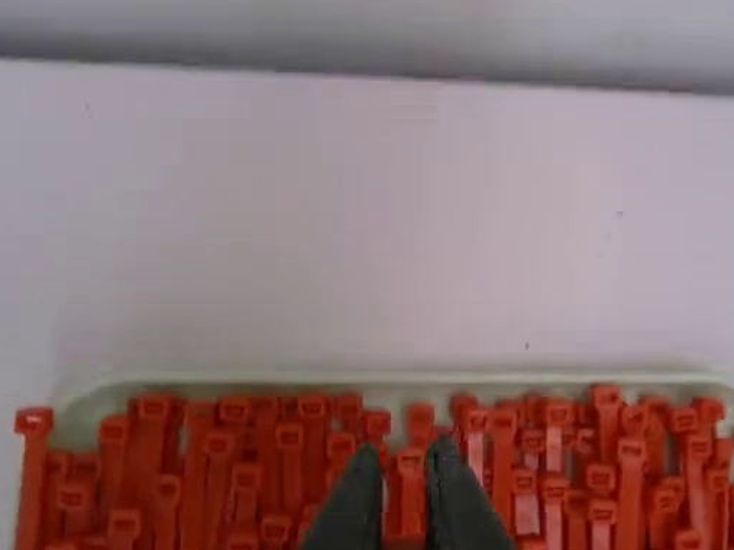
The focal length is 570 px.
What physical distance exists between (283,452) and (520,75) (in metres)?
0.194

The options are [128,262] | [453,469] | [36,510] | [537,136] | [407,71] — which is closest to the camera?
[453,469]

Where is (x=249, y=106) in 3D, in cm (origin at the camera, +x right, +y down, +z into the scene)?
(-4.6, -6.6, 22.2)

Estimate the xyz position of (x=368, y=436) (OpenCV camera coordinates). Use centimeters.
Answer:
(0.1, 5.5, 19.3)

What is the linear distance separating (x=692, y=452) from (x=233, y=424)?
0.525 ft

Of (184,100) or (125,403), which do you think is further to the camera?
(184,100)

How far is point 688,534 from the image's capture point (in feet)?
0.605

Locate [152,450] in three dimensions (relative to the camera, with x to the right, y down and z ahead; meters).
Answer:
(-0.069, 0.057, 0.187)

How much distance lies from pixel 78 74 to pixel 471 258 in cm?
16.6

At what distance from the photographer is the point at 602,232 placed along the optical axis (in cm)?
22.1

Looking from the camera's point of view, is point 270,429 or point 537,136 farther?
point 537,136

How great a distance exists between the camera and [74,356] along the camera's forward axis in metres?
0.198

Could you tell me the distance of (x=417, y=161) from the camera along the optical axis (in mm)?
222

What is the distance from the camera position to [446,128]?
22.6 cm

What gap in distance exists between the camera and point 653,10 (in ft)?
0.707

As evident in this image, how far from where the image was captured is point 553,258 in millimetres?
217

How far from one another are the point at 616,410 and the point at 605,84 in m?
0.158

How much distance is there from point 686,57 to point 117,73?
24.2 cm

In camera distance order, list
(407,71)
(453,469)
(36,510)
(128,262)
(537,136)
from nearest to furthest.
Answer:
(453,469)
(36,510)
(128,262)
(537,136)
(407,71)

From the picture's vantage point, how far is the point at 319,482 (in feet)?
0.616

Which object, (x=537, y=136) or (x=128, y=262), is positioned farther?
(x=537, y=136)

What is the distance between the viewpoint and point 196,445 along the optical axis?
0.187m

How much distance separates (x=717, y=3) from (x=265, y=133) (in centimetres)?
18.5
